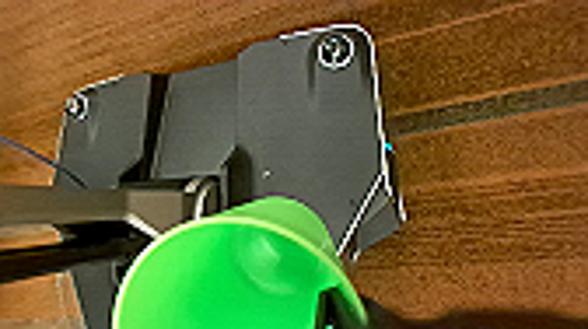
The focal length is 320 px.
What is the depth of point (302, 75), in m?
0.48
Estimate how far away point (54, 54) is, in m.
1.12
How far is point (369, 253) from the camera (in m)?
0.70
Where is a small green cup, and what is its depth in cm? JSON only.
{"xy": [236, 271], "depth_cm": 17.1}
